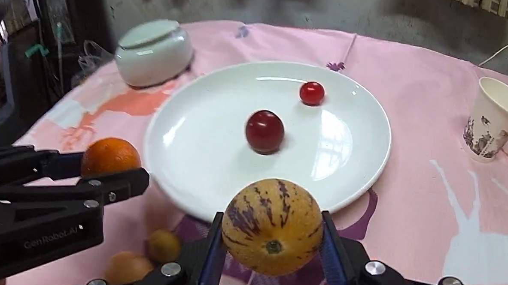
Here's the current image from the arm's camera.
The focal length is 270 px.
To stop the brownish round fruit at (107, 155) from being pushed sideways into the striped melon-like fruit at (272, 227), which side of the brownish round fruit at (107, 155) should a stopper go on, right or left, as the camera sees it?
Right.
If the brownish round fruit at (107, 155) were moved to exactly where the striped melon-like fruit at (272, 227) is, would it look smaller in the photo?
No.
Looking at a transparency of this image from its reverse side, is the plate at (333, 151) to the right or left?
Left.
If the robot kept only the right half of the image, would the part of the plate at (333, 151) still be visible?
Yes.
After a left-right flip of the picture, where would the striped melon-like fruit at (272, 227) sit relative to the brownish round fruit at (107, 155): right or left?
Left.
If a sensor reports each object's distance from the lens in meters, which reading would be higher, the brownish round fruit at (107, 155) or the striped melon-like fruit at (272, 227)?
The brownish round fruit.
